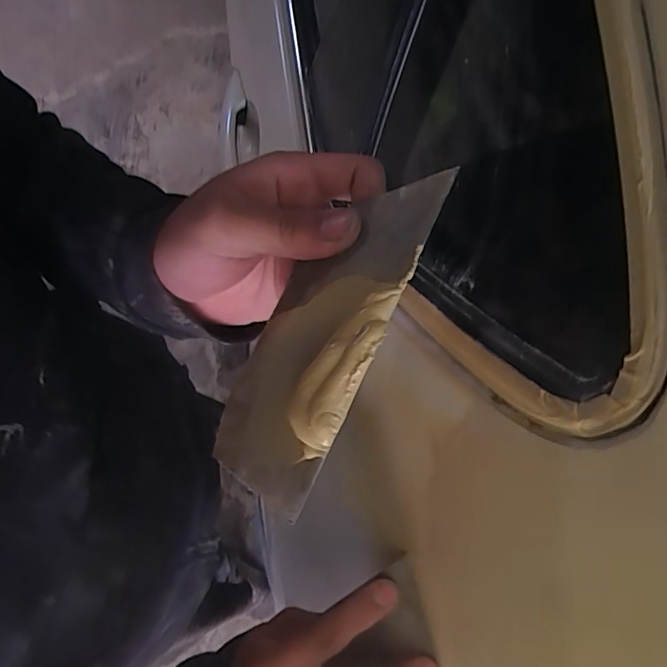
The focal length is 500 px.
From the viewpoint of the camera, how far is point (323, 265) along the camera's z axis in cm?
23.0

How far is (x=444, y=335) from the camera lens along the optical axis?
273mm

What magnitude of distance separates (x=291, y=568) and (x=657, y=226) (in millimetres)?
376

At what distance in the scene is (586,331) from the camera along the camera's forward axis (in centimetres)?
30.0

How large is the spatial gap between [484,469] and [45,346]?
0.252m

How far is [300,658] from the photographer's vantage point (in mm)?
281

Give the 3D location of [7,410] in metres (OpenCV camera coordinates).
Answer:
(-0.161, 0.038, 0.247)

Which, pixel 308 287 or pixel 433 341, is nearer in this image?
pixel 308 287

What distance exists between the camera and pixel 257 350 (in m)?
0.236

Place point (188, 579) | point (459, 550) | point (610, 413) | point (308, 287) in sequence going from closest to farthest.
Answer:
point (610, 413) → point (308, 287) → point (459, 550) → point (188, 579)

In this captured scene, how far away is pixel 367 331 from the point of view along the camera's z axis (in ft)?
0.601

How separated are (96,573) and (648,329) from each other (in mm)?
342

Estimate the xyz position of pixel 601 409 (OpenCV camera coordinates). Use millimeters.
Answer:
(102, 29, 192)

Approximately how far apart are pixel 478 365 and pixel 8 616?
0.886ft

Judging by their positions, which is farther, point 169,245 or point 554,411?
point 169,245

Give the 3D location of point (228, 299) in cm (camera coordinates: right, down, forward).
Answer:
(-5.7, -1.9, 27.4)

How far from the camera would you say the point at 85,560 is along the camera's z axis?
1.041 ft

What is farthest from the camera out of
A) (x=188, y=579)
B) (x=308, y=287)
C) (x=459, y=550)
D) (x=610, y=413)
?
(x=188, y=579)

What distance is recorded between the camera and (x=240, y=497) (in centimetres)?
147.8

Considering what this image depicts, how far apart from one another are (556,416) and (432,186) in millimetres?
107

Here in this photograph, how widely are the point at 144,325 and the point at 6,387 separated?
3.10 inches

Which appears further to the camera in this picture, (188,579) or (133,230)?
(188,579)

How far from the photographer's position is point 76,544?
1.011 ft
